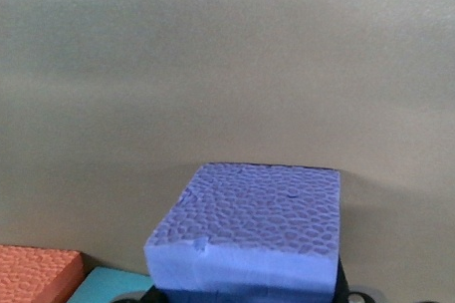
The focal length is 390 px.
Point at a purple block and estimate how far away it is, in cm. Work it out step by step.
Pixel: (243, 255)
Edge pixels: (146, 260), (336, 263)
Apparent size = sqrt((336 - 146)**2 + (263 - 260)**2) = 190 px
Actual size ~ 5.4 cm
Depth = focal length * actual size / apparent size = 390 * 5.4 / 190 = 11.1 cm
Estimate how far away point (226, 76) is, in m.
0.15
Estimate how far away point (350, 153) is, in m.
0.16
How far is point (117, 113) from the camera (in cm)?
16.7
